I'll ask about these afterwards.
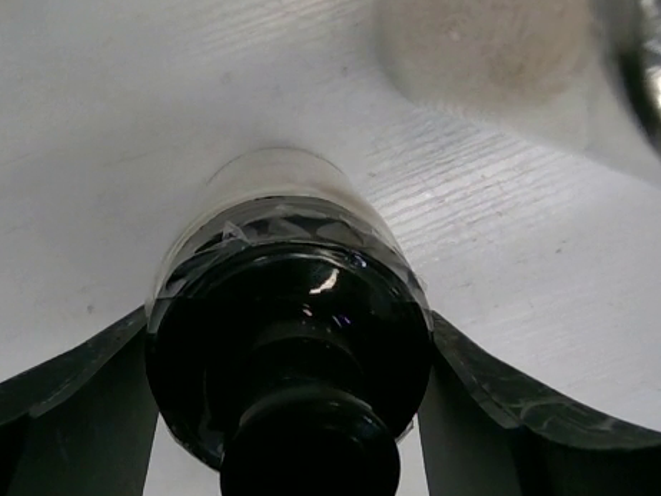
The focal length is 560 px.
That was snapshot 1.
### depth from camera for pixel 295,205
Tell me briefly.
0.123 meters, roughly.

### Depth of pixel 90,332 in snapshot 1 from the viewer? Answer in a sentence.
The depth is 0.219 meters.

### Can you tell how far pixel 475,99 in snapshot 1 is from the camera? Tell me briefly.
Around 0.204 meters.

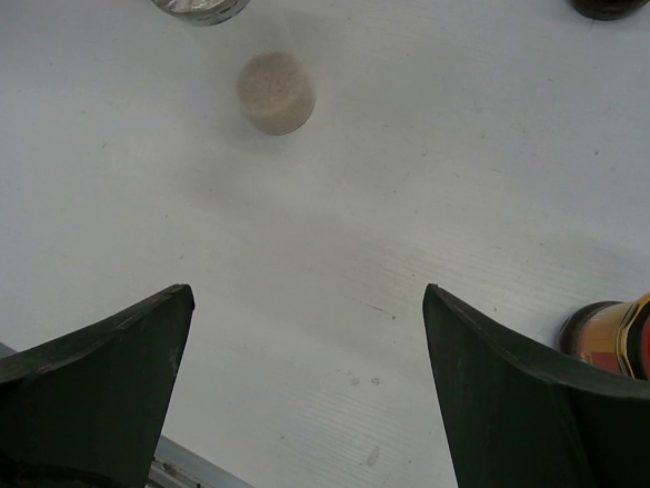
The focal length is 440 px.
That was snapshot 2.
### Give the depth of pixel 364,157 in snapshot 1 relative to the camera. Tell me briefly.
Roughly 0.208 meters from the viewpoint.

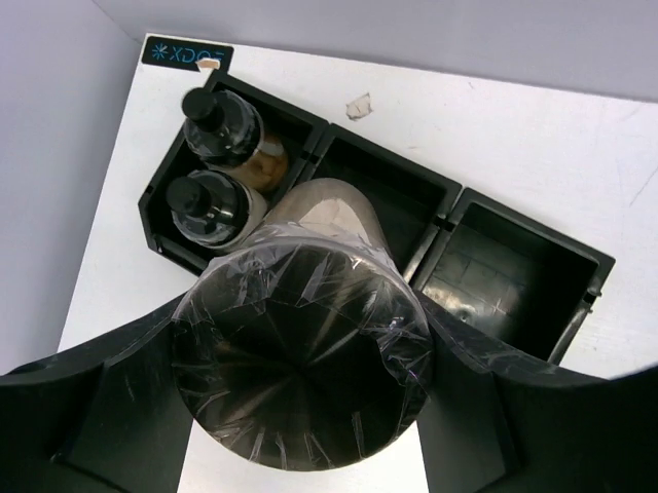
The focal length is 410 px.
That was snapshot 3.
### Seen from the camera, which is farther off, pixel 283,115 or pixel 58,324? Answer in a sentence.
The farther one is pixel 58,324.

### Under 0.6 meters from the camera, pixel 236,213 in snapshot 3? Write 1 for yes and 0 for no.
1

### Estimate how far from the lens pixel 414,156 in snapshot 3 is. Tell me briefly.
Approximately 0.401 meters.

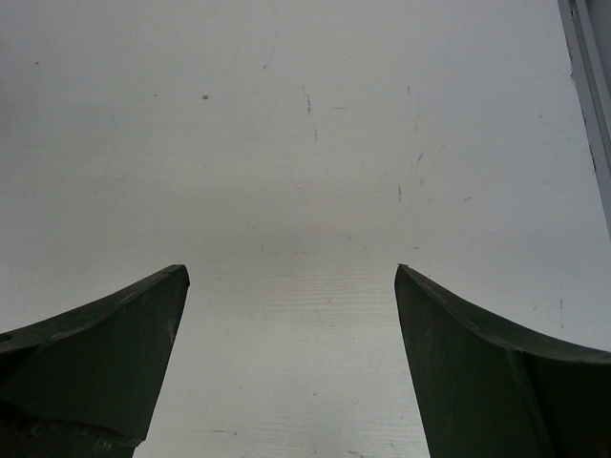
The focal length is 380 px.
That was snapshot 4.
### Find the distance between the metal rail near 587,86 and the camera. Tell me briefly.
0.393 meters, roughly.

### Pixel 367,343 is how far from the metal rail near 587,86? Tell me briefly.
Somewhere around 0.360 meters.

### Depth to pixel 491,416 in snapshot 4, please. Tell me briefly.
Roughly 0.076 meters.

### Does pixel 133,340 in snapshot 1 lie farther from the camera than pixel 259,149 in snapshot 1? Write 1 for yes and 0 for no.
0

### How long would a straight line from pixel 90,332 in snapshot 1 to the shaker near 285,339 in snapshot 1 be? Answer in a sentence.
They're about 0.144 meters apart.

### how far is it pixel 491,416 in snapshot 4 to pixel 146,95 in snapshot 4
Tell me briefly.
Straight line: 0.435 meters.

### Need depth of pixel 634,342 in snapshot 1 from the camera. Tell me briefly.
Roughly 0.243 meters.

